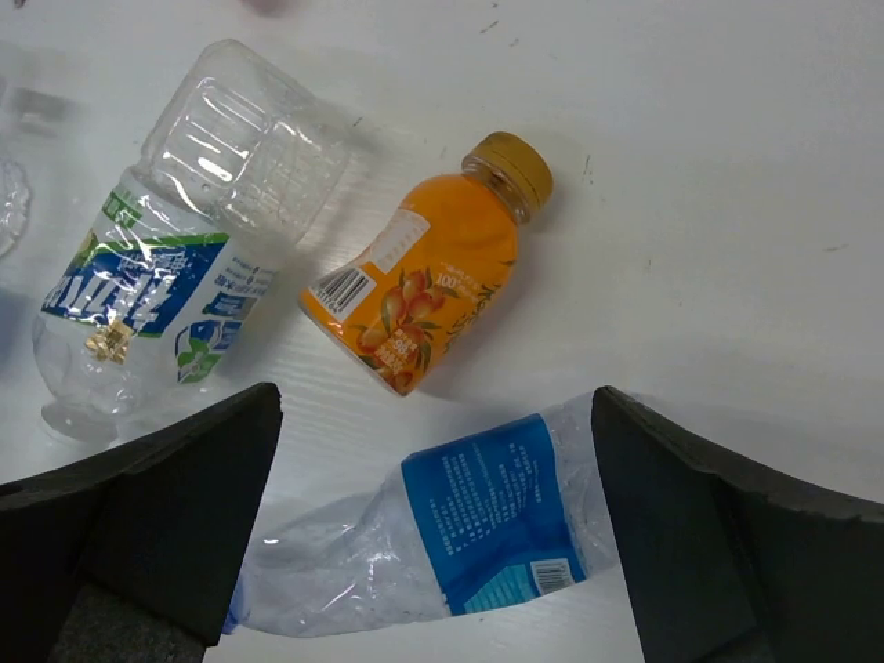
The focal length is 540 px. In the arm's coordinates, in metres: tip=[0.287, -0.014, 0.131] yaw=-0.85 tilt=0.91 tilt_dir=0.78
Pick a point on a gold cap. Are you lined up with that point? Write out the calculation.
Gold cap: pixel (502, 151)
Where the gripper would land if it went straight down: (461, 376)
Gap right in the picture ≈ 0.020 m
Gap up in the picture ≈ 0.097 m
Picture right, in the arm's axes = (cos(yaw), sin(yaw)) = (cos(-0.85), sin(-0.85)) = (0.660, -0.751)
Picture up, in the arm's axes = (-sin(yaw), cos(yaw)) = (0.751, 0.660)
Move = gap right × picture right + gap up × picture up = 0.020 × (0.660, -0.751) + 0.097 × (0.751, 0.660) = (0.086, 0.049) m
Target = tip + move = (0.287, -0.014) + (0.086, 0.049) = (0.373, 0.035) m
Length of the move = √(0.086² + 0.049²) = 0.099 m
Lined up (within 0.02 m)? 0.099 ≥ 0.02, so no
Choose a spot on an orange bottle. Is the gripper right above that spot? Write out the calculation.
Orange bottle: pixel (397, 304)
Where the gripper would land if it went straight down: (461, 376)
Gap right in the picture ≈ -0.020 m
Gap up in the picture ≈ 0.030 m
Picture right, in the arm's axes = (cos(yaw), sin(yaw)) = (cos(-0.85), sin(-0.85)) = (0.660, -0.751)
Picture up, in the arm's axes = (-sin(yaw), cos(yaw)) = (0.751, 0.660)
Move = gap right × picture right + gap up × picture up = -0.020 × (0.660, -0.751) + 0.030 × (0.751, 0.660) = (0.009, 0.035) m
Target = tip + move = (0.287, -0.014) + (0.009, 0.035) = (0.296, 0.021) m
Length of the move = √(0.009² + 0.035²) = 0.036 m
Lined up (within 0.02 m)? 0.036 ≥ 0.02, so no
